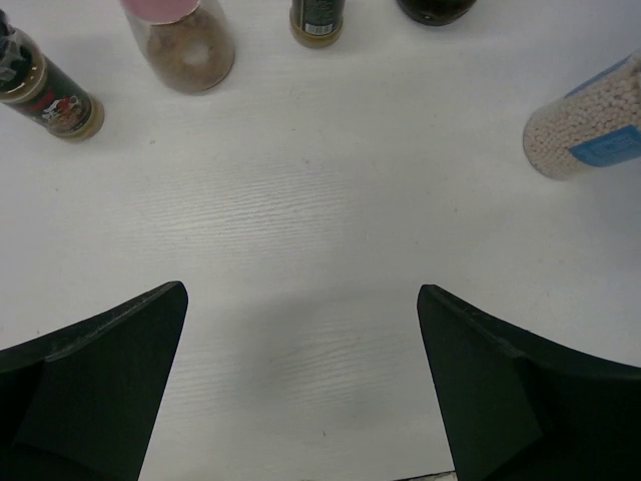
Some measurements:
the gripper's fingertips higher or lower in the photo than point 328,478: higher
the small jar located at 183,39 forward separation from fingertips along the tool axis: 159 millimetres
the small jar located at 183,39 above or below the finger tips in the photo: above
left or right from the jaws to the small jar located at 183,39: left
